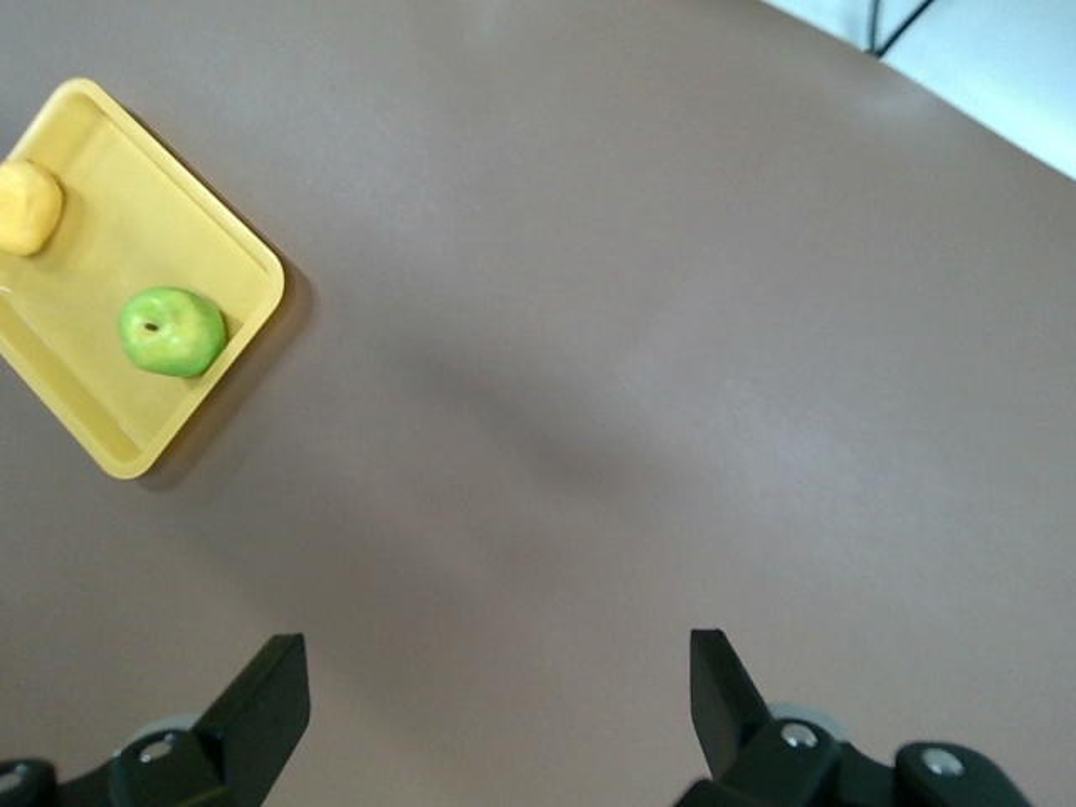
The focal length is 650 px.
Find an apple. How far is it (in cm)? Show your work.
Position in the image: (174, 335)
Edge pixels: (172, 288), (172, 375)
Apparent size = 375 - 288 = 87 px
True size ≈ 7.6 cm
Depth = focal length * true size / apparent size = 650 * 7.6 / 87 = 56.8 cm
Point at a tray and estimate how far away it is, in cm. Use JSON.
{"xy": [143, 226], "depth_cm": 64.2}
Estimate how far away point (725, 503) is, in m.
0.509
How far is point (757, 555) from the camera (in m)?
0.502
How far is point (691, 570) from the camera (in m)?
0.513
